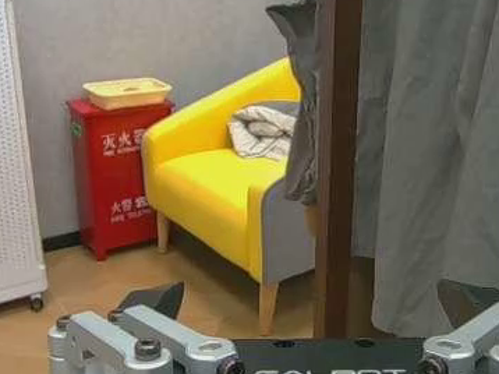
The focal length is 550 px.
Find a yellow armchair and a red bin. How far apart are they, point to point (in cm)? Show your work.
Yellow armchair: pixel (223, 196), depth ≈ 166.8 cm
Red bin: pixel (116, 214), depth ≈ 203.0 cm
Offset in the image plane ≈ 44.7 cm
Depth offset = 203.0 - 166.8 = 36.2 cm
Total distance = √(offset in the image plane² + depth offset²) = √(44.7² + 36.2²) = 57.5 cm
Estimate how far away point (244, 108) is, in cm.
211.0
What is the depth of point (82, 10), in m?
1.983
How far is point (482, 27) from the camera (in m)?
0.481
